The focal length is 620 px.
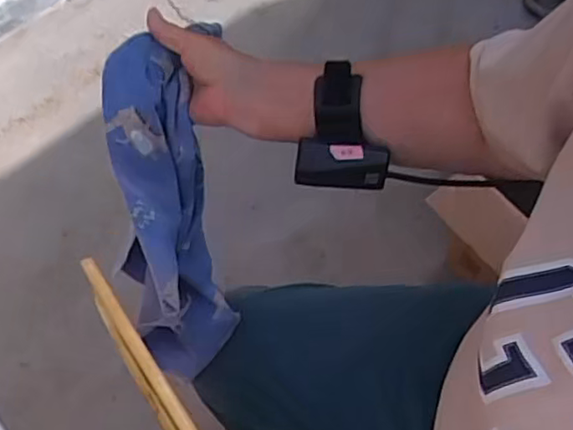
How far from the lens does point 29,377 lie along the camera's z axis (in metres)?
1.066

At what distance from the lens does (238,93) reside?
19.54 inches

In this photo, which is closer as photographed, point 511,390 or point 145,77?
point 511,390

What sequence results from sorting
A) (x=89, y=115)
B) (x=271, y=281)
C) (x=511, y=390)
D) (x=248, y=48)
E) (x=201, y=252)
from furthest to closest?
1. (x=248, y=48)
2. (x=89, y=115)
3. (x=271, y=281)
4. (x=201, y=252)
5. (x=511, y=390)

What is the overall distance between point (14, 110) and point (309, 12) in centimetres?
66.8

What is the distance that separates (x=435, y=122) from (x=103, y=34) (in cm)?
110.2

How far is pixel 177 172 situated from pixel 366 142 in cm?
17.4

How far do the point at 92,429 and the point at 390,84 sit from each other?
0.800 meters

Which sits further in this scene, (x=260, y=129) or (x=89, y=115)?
(x=89, y=115)

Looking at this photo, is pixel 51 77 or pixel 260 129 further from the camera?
pixel 51 77

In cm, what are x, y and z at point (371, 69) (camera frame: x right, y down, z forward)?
(6.5, -11.0, 47.5)

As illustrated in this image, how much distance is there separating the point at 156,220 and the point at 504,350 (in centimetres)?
32.8

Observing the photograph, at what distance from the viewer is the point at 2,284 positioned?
111.1 cm

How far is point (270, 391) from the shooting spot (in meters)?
0.589

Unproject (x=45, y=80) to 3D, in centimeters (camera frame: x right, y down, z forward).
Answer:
(-50.9, -28.4, 132.5)

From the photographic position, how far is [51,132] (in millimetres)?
1315

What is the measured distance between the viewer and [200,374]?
0.608 metres

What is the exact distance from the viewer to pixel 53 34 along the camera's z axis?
1.387 meters

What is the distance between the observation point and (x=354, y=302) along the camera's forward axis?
0.597 metres

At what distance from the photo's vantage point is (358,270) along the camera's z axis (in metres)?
1.129

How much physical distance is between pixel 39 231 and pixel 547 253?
1.089 metres

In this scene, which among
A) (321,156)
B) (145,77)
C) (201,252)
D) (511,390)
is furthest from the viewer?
(201,252)

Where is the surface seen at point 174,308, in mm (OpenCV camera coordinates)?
(-97, 81, 542)
